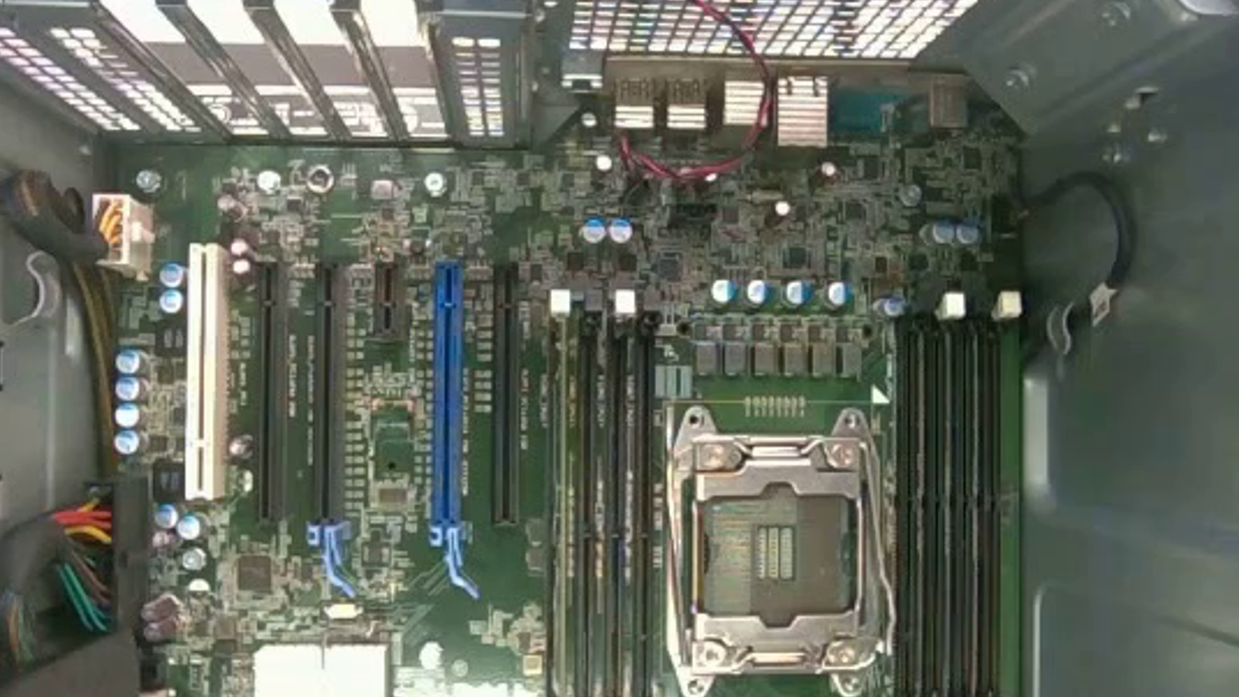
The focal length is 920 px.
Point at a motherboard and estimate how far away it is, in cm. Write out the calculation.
Position in the image: (517, 443)
Opposite edges: (156, 522), (1017, 492)
Apparent size = √((1017 − 156)² + (522 − 492)²) = 862 px
Real size ≈ 30.3 cm
Distance from the camera = focal length × real size / apparent size = 920 × 30.3 / 862 = 32.3 cm
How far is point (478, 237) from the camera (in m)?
0.323
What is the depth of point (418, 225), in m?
0.322
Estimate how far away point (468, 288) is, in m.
0.322
